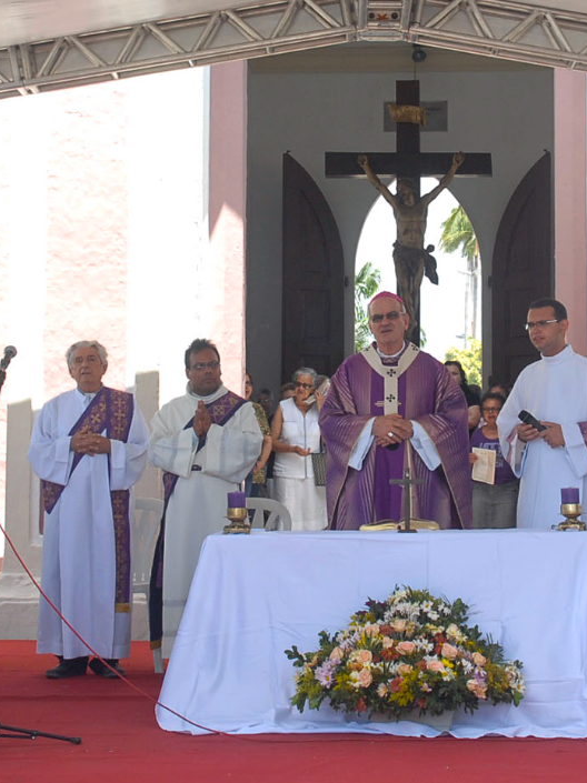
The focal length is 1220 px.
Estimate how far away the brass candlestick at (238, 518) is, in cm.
514.5
